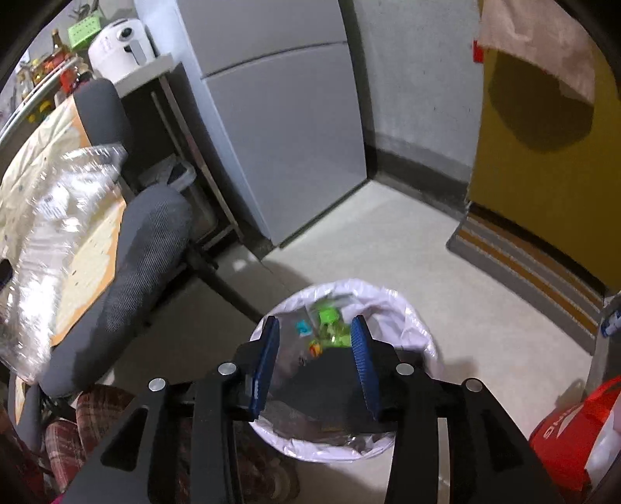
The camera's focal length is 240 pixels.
Query: More than 20 cm between the camera and the white liner @ (411,321)?
Result: Yes
Query: How far off is the grey fridge @ (287,128) from whoever took this picture? No need to be exact.
Result: 59 cm
Query: How much extra distance from the camera does point (288,139) have compared with point (286,339)? No need to be exact.
Result: 23 cm
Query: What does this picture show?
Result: It shows my two-fingered gripper above a lined bin on the floor, with a chair on the left and a grey fridge behind.
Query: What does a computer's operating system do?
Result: It manages the computer's hardware and lets other programs run on it.
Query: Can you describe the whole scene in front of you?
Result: I see a room with a pale floor, a grey fridge against the wall and a shelf holding bottles and a white appliance. My dark gripper fingers are over a round bin with a pale liner and some rubbish in it. A dark padded chair with clear plastic packaging on it is to the left, and a red bag is at the lower right.
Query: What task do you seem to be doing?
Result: I seem to be putting rubbish into a bin.
Query: What's the camera's distance to point (505,292)? No need to be exact.
Result: 55 cm
